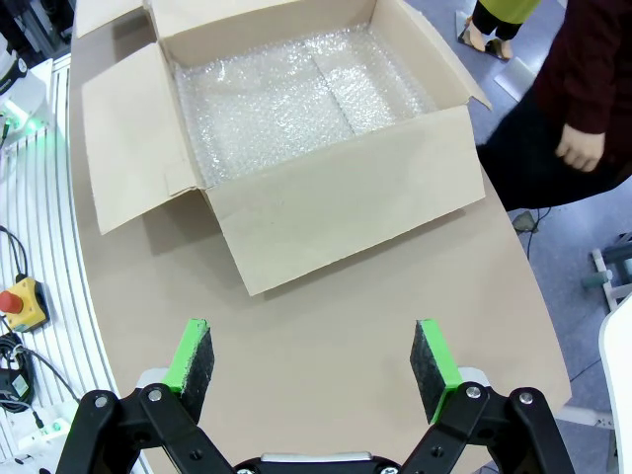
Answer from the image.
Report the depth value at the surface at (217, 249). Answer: 44.1 cm
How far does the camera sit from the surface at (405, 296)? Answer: 44.4 cm
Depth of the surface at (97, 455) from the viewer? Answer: 6.5 cm
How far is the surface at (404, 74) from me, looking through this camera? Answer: 49.9 cm
